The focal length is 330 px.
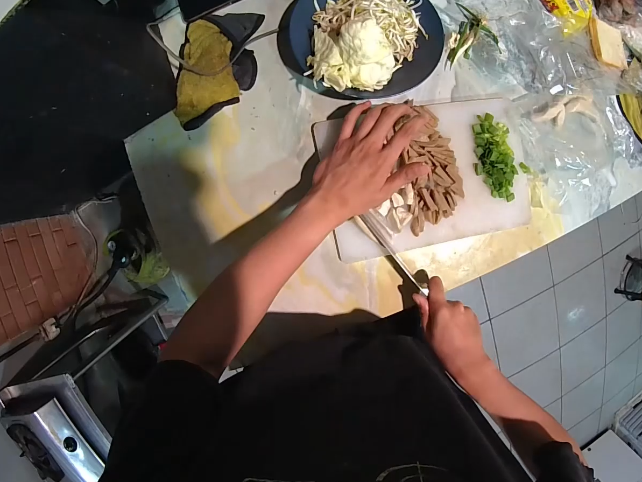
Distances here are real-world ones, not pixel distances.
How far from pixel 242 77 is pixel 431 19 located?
26.6cm

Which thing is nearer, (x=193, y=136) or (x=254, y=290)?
(x=254, y=290)

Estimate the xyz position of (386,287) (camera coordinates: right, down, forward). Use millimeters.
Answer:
(92, 65, 456)

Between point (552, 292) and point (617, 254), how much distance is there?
0.522 m

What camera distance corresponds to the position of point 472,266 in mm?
448

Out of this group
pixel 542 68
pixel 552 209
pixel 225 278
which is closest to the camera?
pixel 225 278

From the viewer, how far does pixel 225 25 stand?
1.248ft

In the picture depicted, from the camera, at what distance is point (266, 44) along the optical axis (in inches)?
15.86

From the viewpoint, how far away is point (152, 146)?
1.394 feet

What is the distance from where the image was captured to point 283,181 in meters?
0.434

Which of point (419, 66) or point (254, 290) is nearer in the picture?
point (254, 290)

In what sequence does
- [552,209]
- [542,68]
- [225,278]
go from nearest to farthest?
[225,278] → [542,68] → [552,209]

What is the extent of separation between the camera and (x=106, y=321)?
1.282 metres

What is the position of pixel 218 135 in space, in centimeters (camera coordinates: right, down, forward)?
(-14.2, -14.4, 42.5)

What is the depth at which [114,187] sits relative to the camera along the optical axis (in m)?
1.168

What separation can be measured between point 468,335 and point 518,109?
1.110 ft

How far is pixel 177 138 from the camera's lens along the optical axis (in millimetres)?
423

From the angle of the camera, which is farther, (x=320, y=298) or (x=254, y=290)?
(x=320, y=298)

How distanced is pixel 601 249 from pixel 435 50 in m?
1.667

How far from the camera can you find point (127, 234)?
0.957 meters

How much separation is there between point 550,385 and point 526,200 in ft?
5.425

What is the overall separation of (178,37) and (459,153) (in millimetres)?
447

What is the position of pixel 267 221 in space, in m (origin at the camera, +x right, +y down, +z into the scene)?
(-0.072, -0.027, 0.446)
